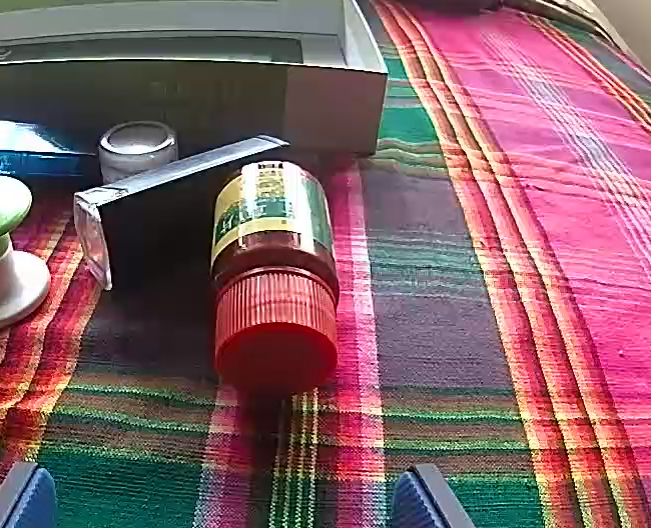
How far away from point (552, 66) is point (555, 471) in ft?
1.07

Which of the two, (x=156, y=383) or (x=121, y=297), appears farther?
(x=121, y=297)

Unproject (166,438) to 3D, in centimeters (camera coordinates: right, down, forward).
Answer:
(-3.4, 3.8, 12.9)

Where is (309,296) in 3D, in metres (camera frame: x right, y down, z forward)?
(-0.003, 0.007, 0.134)

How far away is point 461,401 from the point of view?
0.15 meters

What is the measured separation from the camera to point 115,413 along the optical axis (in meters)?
0.13

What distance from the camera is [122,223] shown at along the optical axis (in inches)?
6.18

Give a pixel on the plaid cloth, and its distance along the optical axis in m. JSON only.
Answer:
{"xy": [573, 248], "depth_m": 0.210}

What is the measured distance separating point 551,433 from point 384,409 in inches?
1.72

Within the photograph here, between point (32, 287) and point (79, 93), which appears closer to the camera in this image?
point (32, 287)

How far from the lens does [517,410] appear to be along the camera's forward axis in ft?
0.49

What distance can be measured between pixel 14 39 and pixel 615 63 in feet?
1.42

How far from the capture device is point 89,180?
0.20 meters

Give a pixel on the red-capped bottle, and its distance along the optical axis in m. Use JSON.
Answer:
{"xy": [273, 267], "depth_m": 0.137}

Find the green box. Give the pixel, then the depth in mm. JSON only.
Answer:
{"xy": [113, 78], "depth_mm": 213}

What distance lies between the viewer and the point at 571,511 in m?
0.13

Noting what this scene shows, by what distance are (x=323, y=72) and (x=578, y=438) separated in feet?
0.49

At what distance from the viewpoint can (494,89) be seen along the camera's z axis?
0.33 metres

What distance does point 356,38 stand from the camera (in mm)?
290

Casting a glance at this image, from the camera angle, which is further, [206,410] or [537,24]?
[537,24]
